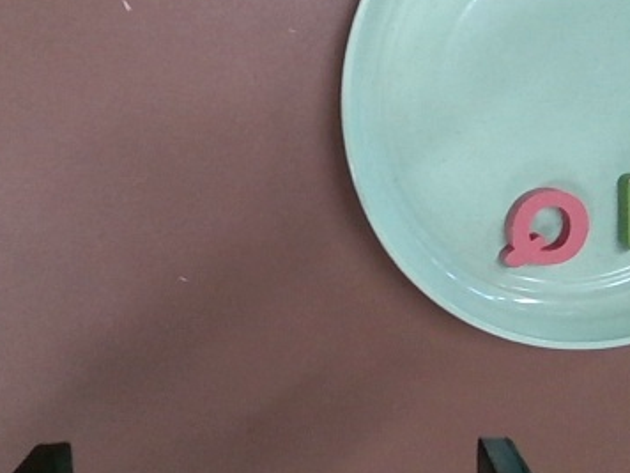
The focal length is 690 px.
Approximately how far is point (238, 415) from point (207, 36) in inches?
6.36

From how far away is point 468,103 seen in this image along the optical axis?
0.885 ft

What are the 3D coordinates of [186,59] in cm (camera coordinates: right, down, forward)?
(-5.0, -6.9, 26.3)

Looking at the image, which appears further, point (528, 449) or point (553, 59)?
point (528, 449)

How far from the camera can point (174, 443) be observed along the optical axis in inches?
12.07

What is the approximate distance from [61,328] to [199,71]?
12.2 cm

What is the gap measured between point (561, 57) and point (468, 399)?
15.2 cm

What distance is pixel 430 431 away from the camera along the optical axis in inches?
12.26

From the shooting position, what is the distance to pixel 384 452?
1.027 ft

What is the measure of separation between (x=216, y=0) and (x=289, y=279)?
0.378ft

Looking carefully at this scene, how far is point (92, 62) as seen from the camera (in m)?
0.262

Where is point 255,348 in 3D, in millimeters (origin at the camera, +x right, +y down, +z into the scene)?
(-25, 48, 296)

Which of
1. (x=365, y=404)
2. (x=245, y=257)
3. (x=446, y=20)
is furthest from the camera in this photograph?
(x=365, y=404)

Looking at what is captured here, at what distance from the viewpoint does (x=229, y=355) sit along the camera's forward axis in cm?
29.6

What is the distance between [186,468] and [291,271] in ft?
0.337

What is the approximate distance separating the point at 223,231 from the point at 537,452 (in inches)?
6.92

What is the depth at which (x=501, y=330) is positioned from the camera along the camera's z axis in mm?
272

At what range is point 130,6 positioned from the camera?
25.7 cm

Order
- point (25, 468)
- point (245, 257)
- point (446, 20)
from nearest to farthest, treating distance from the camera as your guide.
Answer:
point (25, 468)
point (446, 20)
point (245, 257)

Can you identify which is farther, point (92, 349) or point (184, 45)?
point (92, 349)

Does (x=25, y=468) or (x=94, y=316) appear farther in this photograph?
(x=94, y=316)

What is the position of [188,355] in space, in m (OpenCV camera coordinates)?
(-0.054, 0.050, 0.296)

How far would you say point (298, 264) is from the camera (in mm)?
287
